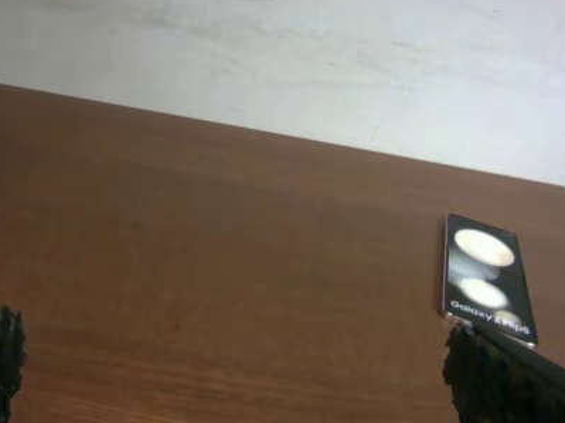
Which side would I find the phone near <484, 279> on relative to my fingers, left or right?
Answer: Right
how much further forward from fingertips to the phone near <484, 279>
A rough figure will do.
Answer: 25 centimeters
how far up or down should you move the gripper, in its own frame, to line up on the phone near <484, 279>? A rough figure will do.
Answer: Down by 18 centimeters
